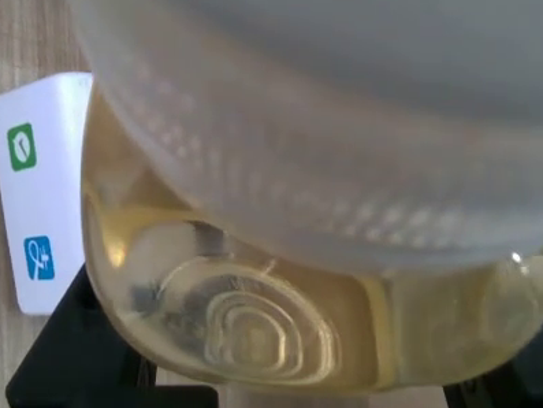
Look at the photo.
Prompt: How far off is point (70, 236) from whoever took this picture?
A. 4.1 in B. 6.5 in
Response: B

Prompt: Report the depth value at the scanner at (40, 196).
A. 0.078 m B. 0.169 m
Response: B

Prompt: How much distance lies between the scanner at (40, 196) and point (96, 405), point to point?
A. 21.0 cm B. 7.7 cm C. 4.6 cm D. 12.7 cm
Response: D

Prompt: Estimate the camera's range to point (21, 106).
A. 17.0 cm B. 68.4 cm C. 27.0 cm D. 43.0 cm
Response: A

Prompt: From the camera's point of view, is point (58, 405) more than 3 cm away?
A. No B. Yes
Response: B

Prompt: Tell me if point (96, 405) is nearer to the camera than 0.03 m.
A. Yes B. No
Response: B

